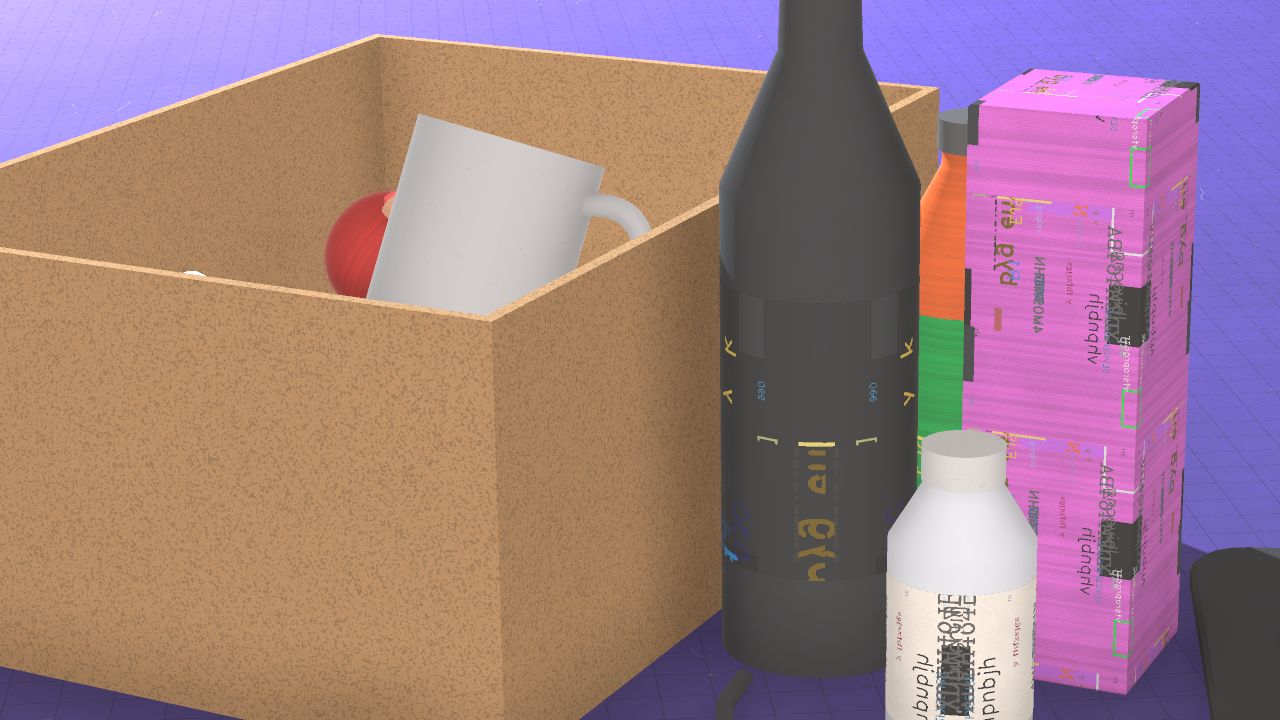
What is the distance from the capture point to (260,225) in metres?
1.433

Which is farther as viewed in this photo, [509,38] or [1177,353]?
[509,38]

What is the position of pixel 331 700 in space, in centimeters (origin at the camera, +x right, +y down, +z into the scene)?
(-11.3, 12.5, 112.1)

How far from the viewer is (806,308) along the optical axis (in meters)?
1.127

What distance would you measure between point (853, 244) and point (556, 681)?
19.4 centimetres

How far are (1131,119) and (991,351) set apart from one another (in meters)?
0.105

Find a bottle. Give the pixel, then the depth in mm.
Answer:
(961,589), 1066 mm

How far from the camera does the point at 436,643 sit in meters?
1.090

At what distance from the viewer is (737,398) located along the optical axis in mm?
1156

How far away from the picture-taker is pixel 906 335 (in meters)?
1.147

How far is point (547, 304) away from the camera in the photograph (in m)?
1.075

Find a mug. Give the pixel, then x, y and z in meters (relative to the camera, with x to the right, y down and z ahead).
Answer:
(486, 220), at (-0.064, -0.058, 1.265)

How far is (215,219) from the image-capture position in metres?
1.400

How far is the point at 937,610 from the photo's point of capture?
1071 millimetres

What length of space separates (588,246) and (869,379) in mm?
365

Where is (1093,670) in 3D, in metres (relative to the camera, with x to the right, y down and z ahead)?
(0.171, 0.117, 1.154)

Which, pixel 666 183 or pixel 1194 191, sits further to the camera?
pixel 666 183

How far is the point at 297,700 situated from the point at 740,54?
1.212 m

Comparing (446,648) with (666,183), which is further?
(666,183)
